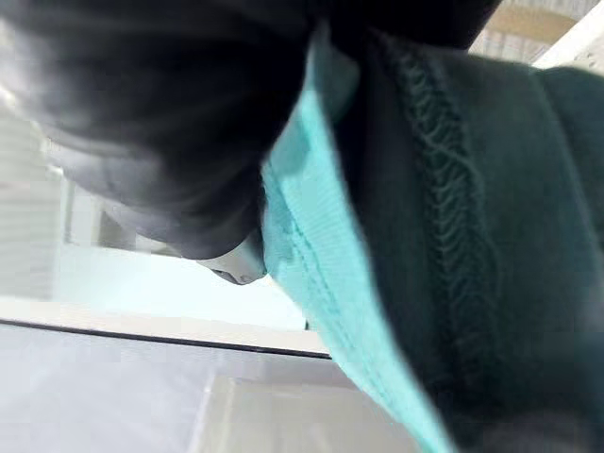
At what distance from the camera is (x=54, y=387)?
43.2 cm

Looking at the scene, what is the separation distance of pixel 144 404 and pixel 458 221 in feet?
1.756

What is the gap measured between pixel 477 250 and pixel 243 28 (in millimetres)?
60

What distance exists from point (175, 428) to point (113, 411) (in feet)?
0.318

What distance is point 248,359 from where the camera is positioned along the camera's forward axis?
482 millimetres

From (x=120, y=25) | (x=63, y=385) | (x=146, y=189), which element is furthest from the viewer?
(x=63, y=385)

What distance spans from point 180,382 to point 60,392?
0.583 ft

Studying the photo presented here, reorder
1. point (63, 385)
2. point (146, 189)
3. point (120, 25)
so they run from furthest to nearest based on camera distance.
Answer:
1. point (63, 385)
2. point (146, 189)
3. point (120, 25)

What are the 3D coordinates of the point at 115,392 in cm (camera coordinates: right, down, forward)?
(-27.3, 23.8, 43.8)

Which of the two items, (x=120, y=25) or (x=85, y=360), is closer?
(x=120, y=25)

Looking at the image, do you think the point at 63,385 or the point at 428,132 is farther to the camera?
the point at 63,385

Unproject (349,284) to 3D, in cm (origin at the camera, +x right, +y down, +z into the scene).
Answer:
(1.2, 1.0, 6.2)

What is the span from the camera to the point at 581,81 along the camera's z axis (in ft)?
0.208

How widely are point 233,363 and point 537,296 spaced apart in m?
0.476

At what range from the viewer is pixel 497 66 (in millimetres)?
65

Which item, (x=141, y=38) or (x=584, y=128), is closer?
(x=141, y=38)

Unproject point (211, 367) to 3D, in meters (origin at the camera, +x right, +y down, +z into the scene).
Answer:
(-0.133, 0.211, 0.462)

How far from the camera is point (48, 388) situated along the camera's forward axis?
43.1 centimetres

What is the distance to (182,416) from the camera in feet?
1.480

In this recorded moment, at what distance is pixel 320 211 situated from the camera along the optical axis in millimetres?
57

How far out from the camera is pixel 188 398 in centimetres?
45.1

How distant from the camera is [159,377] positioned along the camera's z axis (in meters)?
0.447
